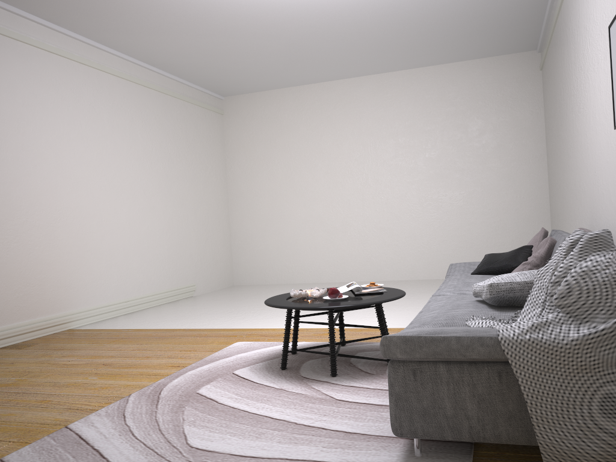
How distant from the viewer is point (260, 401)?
2.81 m

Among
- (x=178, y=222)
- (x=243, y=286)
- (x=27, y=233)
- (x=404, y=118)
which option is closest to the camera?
(x=27, y=233)

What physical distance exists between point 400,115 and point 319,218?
2.05 meters

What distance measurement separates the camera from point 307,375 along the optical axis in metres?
3.24

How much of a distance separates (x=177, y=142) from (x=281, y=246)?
2361 millimetres

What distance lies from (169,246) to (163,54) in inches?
99.8

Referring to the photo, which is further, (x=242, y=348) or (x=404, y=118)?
(x=404, y=118)

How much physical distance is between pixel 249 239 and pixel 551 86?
16.9 feet

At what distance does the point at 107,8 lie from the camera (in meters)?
5.29

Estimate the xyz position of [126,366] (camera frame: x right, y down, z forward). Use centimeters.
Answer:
(-146, 97, 383)

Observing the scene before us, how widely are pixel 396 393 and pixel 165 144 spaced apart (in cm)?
629

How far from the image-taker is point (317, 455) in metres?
2.10

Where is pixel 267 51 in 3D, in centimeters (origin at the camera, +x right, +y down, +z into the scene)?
(-80, -232, 687)

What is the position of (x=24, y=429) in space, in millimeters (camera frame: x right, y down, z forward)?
(-1519, 984, 2655)

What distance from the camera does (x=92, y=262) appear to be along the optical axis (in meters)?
5.98

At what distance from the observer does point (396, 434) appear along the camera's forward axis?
200cm

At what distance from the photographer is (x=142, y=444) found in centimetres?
233

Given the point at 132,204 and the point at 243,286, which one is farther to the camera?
the point at 243,286

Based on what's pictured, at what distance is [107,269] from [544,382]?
5.52m

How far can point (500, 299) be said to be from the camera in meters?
2.59

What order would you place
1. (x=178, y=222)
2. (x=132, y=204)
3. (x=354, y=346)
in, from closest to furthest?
(x=354, y=346)
(x=132, y=204)
(x=178, y=222)

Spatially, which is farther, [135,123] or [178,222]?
[178,222]

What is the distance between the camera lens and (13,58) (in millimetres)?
5136
